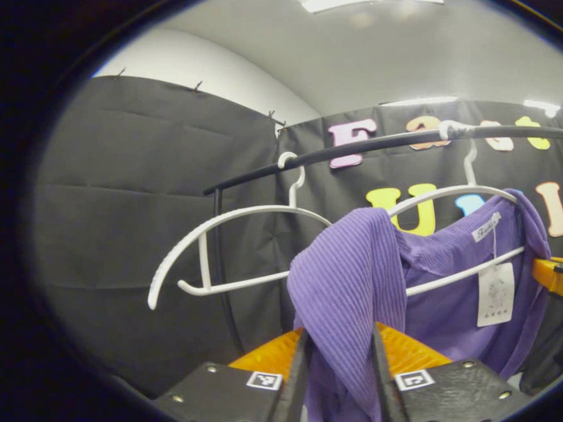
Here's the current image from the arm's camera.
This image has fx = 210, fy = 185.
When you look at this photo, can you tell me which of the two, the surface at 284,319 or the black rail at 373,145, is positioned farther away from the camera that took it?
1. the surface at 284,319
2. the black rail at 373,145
1
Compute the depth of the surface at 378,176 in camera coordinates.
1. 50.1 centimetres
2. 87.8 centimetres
2
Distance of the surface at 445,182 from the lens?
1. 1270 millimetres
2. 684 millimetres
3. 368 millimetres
2
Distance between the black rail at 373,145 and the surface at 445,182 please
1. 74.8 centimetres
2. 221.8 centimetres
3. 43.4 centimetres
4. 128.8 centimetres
1
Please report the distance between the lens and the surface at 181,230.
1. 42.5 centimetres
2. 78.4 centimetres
2
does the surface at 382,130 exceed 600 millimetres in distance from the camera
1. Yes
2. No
1
